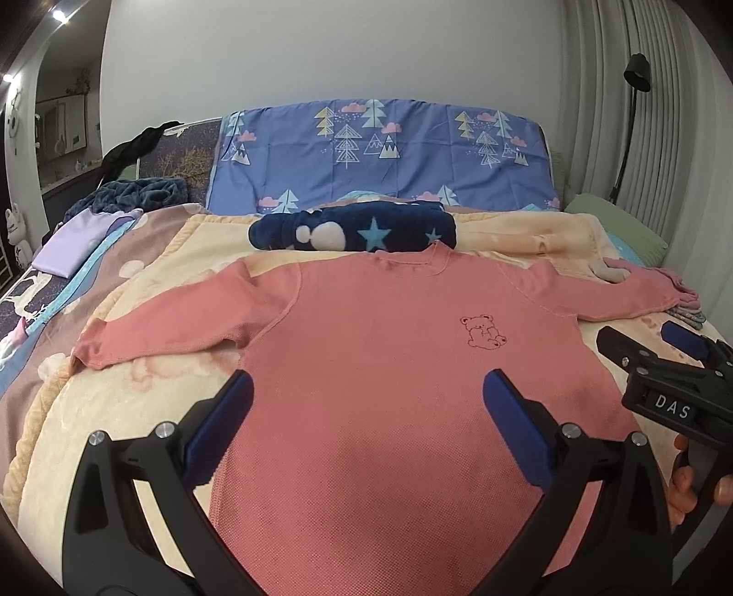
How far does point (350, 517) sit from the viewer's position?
0.141m

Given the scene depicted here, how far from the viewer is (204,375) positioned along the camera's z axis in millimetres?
235

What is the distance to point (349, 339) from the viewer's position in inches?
11.32

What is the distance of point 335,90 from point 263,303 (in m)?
1.152

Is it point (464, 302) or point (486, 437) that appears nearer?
point (486, 437)

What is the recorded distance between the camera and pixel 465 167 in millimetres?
1034

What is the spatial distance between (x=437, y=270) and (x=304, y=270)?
0.193 metres

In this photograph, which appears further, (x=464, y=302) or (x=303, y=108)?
(x=303, y=108)

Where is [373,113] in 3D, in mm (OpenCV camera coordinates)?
(31, -721, 982)

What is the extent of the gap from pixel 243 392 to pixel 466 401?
0.192m

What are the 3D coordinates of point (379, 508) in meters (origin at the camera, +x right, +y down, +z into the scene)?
(0.009, 0.145, 0.147)

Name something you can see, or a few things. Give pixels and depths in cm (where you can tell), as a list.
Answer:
- lilac garment [78,243]
- rolled navy star-print fleece [353,234]: 45.5 cm
- blue tree-print pillow [380,156]: 100.9 cm
- pink long-sleeved sweater [390,367]: 25.9 cm

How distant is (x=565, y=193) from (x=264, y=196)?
4.850 ft

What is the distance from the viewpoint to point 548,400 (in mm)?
208

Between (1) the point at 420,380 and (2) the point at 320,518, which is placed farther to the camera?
(1) the point at 420,380

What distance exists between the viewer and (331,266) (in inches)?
15.66

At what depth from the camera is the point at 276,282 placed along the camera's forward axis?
0.369 metres

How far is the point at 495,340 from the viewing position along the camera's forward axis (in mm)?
287
